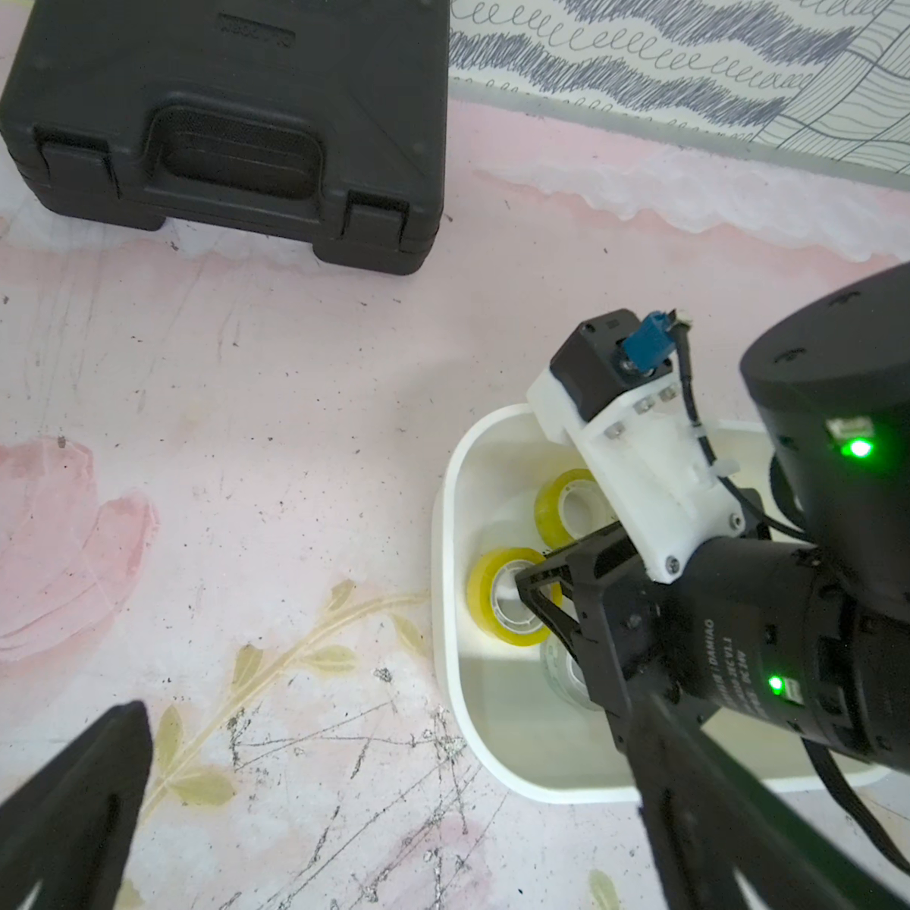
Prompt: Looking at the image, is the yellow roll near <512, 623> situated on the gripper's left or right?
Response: right

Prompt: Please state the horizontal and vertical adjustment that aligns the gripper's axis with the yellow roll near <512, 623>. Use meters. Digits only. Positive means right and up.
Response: (0.067, -0.119)

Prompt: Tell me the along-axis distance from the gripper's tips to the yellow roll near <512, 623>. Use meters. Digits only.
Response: 0.144

